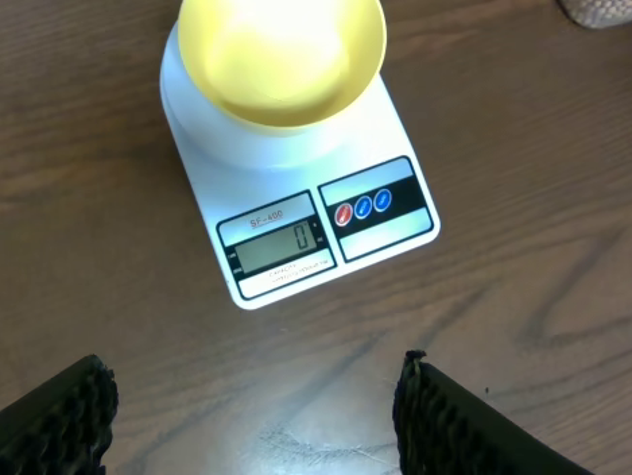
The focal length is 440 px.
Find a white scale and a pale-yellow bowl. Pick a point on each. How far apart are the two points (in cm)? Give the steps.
White scale: at (229, 145), depth ≈ 26.8 cm
Pale-yellow bowl: at (280, 50), depth ≈ 28.6 cm
Difference in the image plane ≈ 7.3 cm
Depth difference = 28.6 - 26.8 = 1.8 cm
Straight-line distance = sqrt(difference in the image plane^2 + depth difference^2) = sqrt(7.3^2 + 1.8^2) = 7.5 cm
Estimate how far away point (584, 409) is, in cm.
29.6
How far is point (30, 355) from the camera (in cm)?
29.6
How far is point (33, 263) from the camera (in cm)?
30.6
